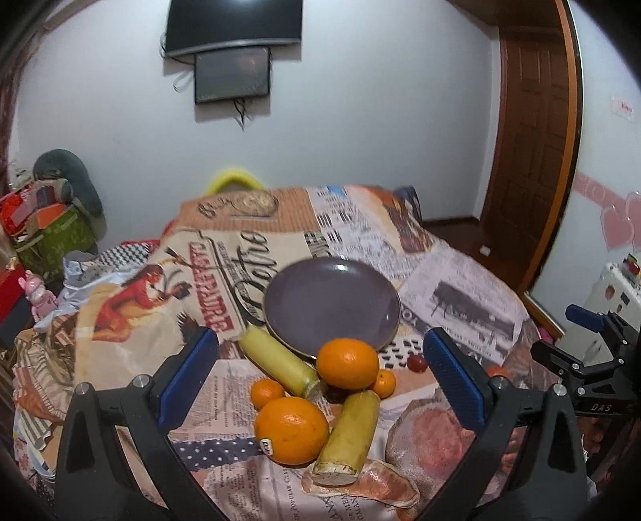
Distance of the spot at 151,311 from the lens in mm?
287
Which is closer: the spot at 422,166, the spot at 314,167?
spot at 314,167
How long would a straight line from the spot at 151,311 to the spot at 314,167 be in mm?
1273
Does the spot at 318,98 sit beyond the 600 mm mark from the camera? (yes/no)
yes
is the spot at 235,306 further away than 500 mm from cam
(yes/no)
no
